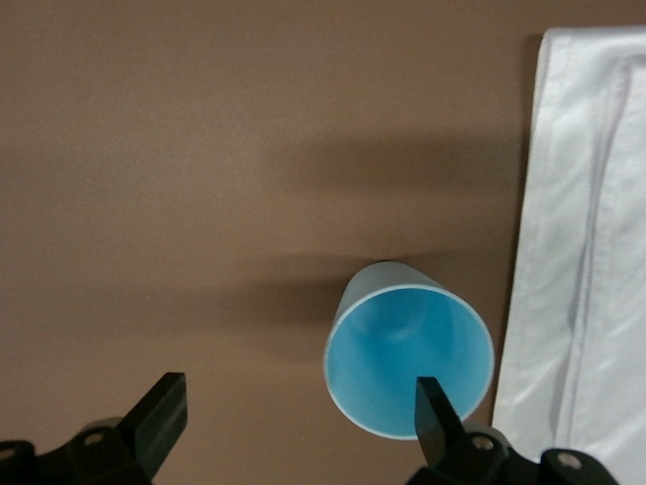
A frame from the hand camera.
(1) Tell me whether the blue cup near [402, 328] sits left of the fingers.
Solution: No
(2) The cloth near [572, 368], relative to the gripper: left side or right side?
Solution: Right
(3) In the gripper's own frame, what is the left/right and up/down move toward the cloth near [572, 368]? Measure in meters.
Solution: Right by 0.174 meters; down by 0.027 meters
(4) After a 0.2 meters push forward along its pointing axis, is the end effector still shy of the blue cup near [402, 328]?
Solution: No
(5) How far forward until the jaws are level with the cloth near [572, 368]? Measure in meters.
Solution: Roughly 0.092 meters
